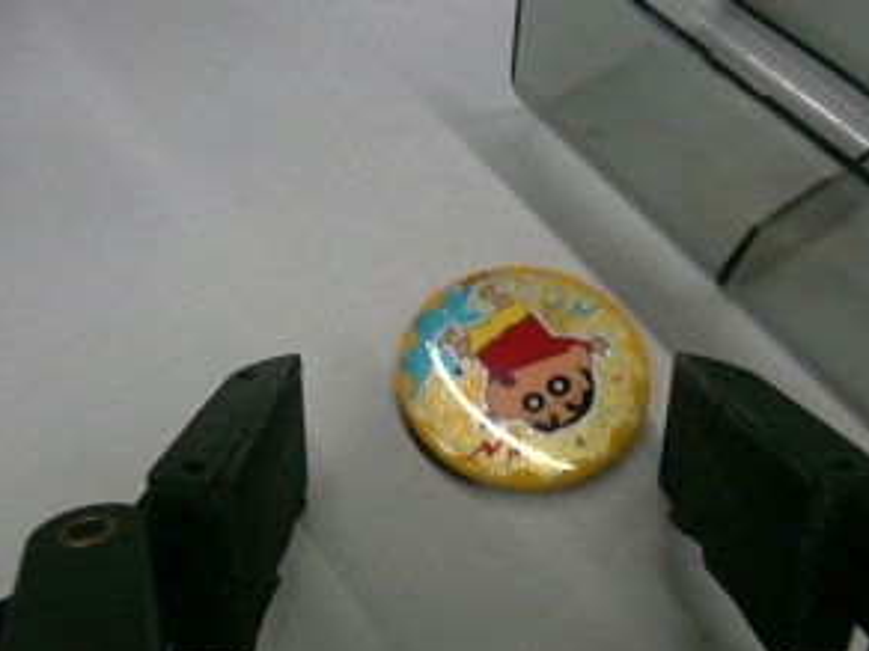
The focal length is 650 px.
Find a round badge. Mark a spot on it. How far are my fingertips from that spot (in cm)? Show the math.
Where the fingertips would meet: at (481, 406), depth ≈ 11.2 cm
Round badge: at (525, 370), depth ≈ 11.1 cm
Ahead = object depth - fingertip depth = 11.1 - 11.2 = -0.1 cm
Right of the fingertips ≈ 0.8 cm
Down from the fingertips ≈ -0.6 cm
Total distance = sqrt(ahead^2 + right^2 + down^2) = sqrt((-0.1)^2 + 0.8^2 + (-0.6)^2) = 1.0 cm
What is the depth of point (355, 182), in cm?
14.0
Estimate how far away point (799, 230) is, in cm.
9.4
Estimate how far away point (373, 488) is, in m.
0.109
